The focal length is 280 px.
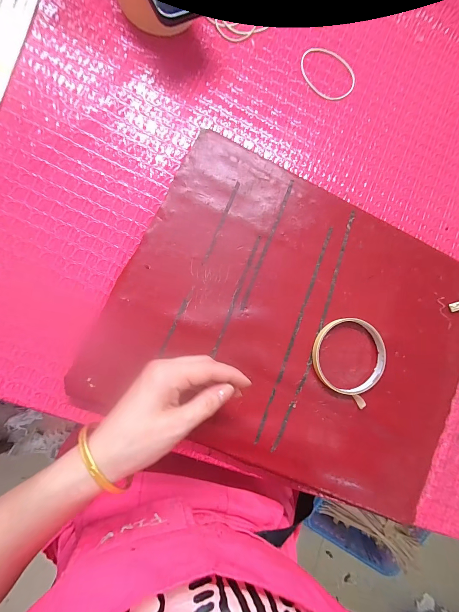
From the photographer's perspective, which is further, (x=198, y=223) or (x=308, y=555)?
(x=308, y=555)

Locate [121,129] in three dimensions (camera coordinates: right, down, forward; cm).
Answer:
(-11.9, -19.5, 31.2)

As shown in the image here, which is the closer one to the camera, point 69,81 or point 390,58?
point 69,81

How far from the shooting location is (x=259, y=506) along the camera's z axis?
1.116 feet

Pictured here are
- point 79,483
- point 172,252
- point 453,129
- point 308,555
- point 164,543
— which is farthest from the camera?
point 308,555

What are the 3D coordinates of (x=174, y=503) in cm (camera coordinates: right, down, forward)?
(-5.4, 19.5, 28.1)

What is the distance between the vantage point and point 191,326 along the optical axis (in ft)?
0.955

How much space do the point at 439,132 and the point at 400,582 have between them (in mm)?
1608

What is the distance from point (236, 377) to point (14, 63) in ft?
1.303

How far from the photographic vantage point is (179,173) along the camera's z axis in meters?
0.297

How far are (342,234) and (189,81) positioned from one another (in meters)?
0.250

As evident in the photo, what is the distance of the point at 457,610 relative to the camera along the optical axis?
3.934ft

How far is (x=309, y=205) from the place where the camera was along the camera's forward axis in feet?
1.044

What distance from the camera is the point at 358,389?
12.08 inches

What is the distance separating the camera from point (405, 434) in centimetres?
32.3

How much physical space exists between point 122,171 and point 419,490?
1.628 feet

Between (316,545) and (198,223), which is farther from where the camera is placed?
(316,545)

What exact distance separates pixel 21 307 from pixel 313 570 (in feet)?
4.584

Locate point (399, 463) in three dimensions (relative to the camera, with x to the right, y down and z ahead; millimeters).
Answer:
(195, 180, 323)

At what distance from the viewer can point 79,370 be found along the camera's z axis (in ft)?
0.910

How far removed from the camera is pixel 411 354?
12.92 inches

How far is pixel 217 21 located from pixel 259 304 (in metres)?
0.340

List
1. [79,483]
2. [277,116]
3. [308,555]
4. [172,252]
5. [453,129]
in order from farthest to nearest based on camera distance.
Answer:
[308,555] > [453,129] > [277,116] > [172,252] > [79,483]
